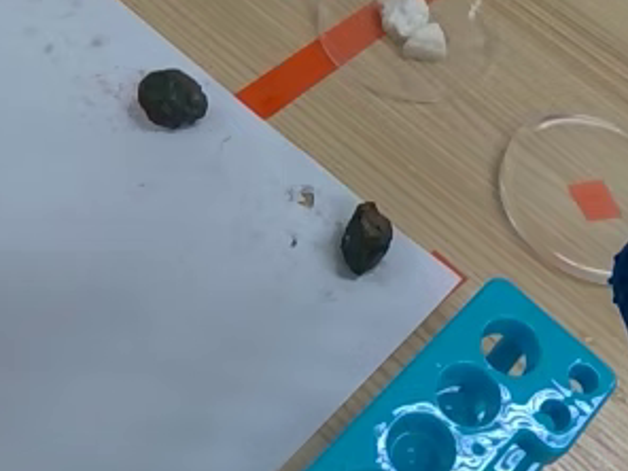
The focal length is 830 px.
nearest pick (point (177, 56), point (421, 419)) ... point (421, 419)
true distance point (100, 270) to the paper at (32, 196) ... 4.5 cm
